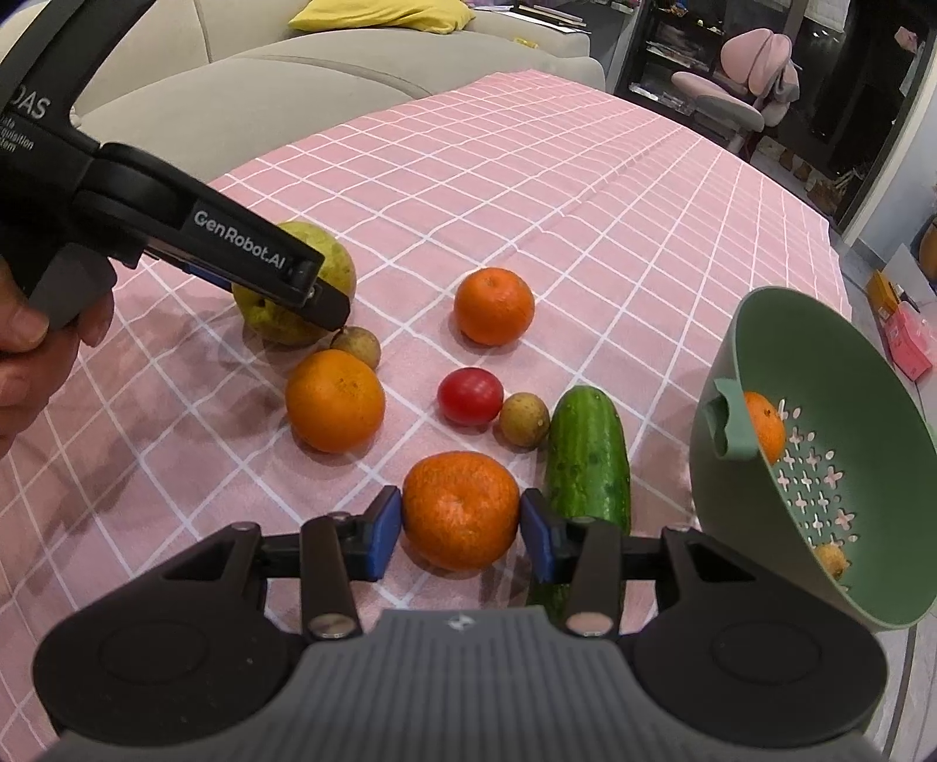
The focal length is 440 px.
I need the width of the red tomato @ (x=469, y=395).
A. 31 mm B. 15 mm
A
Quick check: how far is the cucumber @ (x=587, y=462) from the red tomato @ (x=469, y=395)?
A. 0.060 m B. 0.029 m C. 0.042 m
A
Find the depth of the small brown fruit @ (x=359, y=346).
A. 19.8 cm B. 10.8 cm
A
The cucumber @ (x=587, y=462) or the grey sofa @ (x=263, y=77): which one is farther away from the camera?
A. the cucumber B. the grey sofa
B
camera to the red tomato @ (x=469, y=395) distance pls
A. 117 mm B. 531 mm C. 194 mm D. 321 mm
C
